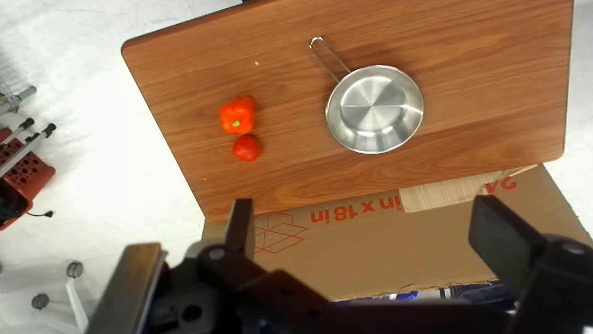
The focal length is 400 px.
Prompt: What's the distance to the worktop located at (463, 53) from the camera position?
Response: Approximately 54.4 cm

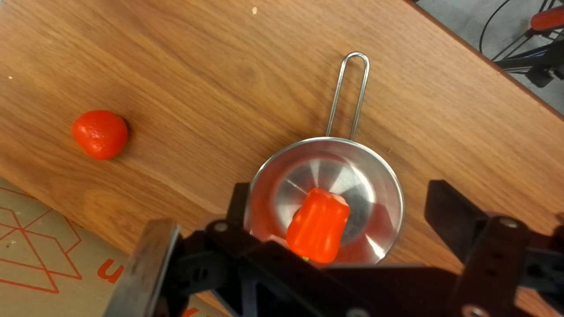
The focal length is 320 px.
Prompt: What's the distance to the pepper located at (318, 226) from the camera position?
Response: Approximately 25.4 cm

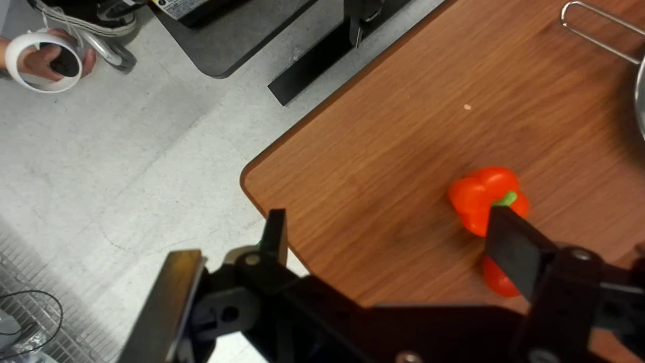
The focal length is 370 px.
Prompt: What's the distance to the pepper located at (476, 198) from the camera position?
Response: Approximately 25.0 cm

